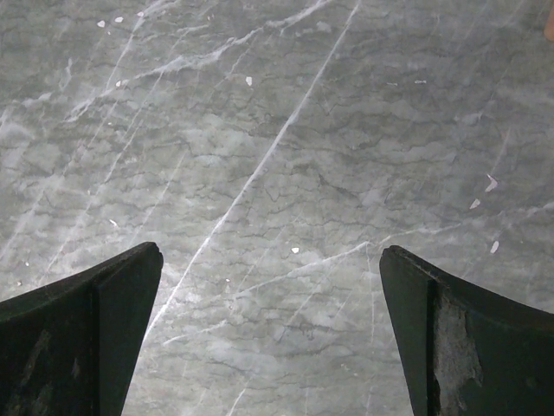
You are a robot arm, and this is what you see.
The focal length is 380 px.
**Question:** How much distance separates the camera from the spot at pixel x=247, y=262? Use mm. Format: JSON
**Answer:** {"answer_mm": 242}

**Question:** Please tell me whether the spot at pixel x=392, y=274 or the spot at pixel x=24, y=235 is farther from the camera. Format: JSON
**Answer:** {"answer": "spot at pixel x=24, y=235"}

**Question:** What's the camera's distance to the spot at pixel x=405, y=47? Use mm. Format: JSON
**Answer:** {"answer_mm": 222}

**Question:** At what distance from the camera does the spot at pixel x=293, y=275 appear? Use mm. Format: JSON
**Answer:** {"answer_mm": 243}

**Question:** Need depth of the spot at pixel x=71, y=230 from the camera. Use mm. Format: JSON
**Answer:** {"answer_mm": 241}

